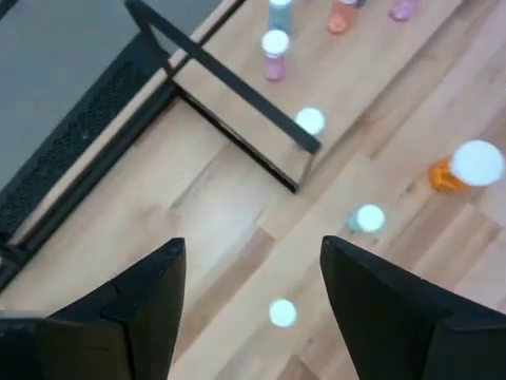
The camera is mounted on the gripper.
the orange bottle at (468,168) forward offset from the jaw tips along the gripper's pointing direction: 225 millimetres.
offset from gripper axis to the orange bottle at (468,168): Right by 232 millimetres / down by 34 millimetres.
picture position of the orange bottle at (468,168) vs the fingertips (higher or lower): Higher.
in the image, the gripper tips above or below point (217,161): Below.
